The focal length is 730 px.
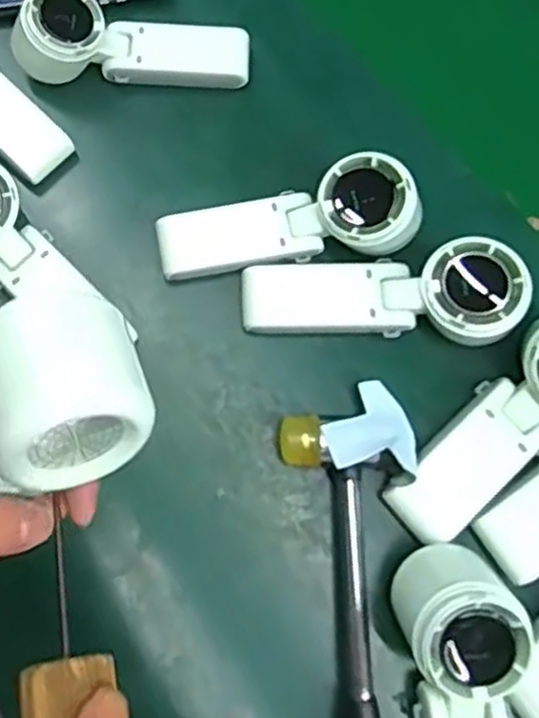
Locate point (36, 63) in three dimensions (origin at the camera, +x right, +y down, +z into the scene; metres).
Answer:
(-0.163, -0.207, 0.463)

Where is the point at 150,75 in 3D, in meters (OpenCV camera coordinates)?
(-0.084, -0.202, 0.481)

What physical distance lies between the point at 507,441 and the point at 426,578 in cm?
9.1

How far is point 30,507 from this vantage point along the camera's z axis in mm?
297

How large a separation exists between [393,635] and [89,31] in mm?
414

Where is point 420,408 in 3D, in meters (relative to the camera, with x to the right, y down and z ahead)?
(0.089, 0.024, 0.483)

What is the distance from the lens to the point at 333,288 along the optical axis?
18.33 inches

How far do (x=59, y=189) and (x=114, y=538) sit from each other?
0.747 ft

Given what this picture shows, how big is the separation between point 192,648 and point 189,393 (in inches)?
5.39

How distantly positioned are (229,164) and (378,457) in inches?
8.28

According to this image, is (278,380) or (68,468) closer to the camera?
(68,468)

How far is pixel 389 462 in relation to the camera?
47.0 centimetres

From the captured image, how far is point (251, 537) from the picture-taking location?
462mm

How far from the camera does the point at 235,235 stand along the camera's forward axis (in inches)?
18.27

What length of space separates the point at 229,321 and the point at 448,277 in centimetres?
13.7

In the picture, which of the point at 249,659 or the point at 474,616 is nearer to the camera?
the point at 474,616

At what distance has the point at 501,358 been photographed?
0.483 m

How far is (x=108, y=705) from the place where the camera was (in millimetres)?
264

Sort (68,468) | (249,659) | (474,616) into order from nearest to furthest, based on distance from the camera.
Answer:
(68,468) < (474,616) < (249,659)

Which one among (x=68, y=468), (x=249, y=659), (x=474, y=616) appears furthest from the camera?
(x=249, y=659)

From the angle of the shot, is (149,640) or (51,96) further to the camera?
(51,96)

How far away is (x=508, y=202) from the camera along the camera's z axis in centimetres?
51.9

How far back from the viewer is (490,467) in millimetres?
463
